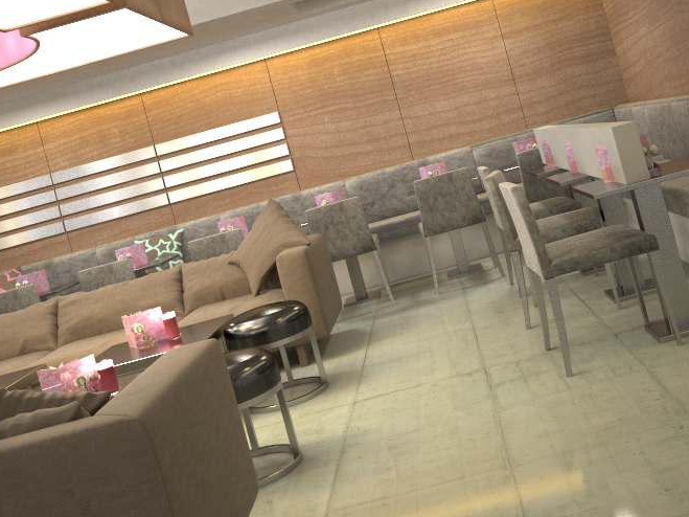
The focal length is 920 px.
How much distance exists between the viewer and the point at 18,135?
306 inches

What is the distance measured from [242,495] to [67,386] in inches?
45.7

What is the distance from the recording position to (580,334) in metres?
4.17

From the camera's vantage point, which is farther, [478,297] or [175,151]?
[175,151]

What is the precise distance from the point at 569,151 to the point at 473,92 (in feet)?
9.51

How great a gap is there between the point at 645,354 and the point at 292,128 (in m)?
4.51

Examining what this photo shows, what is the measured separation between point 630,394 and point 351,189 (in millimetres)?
4415

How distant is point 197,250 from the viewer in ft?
20.5

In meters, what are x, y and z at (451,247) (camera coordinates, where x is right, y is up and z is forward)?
(0.82, 0.09, 7.14)

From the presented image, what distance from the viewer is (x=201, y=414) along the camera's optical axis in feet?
8.21

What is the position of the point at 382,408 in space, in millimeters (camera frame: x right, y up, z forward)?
(158, -614, 3928)

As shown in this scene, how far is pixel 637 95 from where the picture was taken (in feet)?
23.0

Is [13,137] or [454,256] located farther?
[13,137]

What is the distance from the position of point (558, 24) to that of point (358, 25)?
1.64 meters

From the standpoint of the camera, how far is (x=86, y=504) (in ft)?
7.05

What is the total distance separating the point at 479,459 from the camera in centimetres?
305

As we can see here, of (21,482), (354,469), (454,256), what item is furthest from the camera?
(454,256)

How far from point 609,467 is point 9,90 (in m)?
5.74

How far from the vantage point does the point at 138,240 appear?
762cm

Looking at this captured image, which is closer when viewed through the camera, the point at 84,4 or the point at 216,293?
the point at 84,4

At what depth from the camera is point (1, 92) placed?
7018 millimetres

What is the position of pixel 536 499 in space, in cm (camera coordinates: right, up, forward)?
(53, -66, 263)

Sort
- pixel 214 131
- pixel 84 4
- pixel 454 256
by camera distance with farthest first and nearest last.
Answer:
1. pixel 214 131
2. pixel 454 256
3. pixel 84 4
